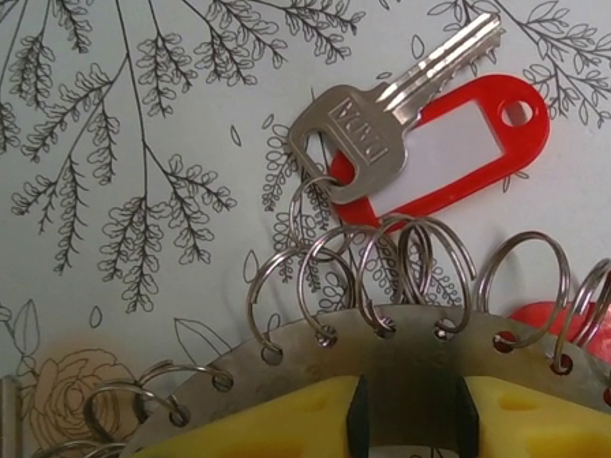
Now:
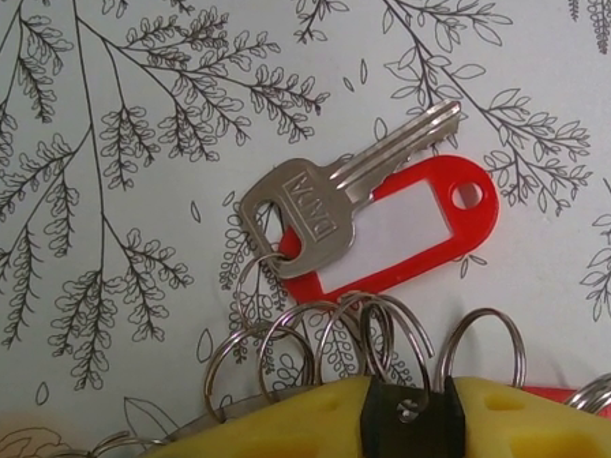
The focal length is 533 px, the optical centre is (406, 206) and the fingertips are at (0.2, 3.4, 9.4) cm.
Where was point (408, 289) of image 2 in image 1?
[457, 208]
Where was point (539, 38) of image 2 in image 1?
out of view
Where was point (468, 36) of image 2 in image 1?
out of view
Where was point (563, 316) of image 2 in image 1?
[607, 227]
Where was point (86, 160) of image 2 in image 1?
[125, 88]
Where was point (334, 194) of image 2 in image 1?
[382, 117]
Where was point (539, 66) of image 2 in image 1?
out of view
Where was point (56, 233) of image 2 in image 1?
[99, 162]
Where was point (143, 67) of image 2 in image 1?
out of view
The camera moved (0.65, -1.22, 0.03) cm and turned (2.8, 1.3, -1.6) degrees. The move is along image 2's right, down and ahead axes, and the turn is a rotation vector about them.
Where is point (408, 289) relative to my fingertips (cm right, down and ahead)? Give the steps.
Same point in image 1: (457, 208)
Lens distortion: small
Corrected for the turn = (457, 208) rotated by (-2.8, -1.3, 1.6) degrees = (444, 235)
Disparity in y = 235 - 289 = -54 px
Pixels from centre = 235 - 206 = 29 px
Depth = (focal length · move down - pixels from centre · move ahead) / disparity = (533 · (-1.22) - 29 · 0.03) / (-54) = (-650.26 - 0.87) / (-54) = -651.13 / (-54) = 12.1 cm
Right of the camera = (x - centre x) · depth / focal length = (408 - 406) · 12.1 / 533 = 0.0 cm
Down from the camera = (y - centre y) · depth / focal length = (289 - 206) · 12.1 / 533 = 1.9 cm
Offset = (right, down, depth) - fingertips = (0.0, 1.9, 12.1) - (0.2, 3.4, 9.4) = (-0.2, -1.5, 2.7) cm
If I closed now, would that point be between the fingertips? no
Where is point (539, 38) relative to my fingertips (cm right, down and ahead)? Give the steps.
Same point in image 1: out of view, so can't triangulate
Depth ≈ 12.0 cm
Right of the camera = (x - centre x) · depth / focal length = (539 - 406) · 12.0 / 533 = 3.0 cm
Down from the camera = (y - centre y) · depth / focal length = (38 - 206) · 12.0 / 533 = -3.8 cm
Offset = (right, down, depth) - fingertips = (3.0, -3.8, 12.0) - (0.2, 3.4, 9.4) = (2.8, -7.2, 2.6) cm
If I closed now, would that point be between the fingertips? no
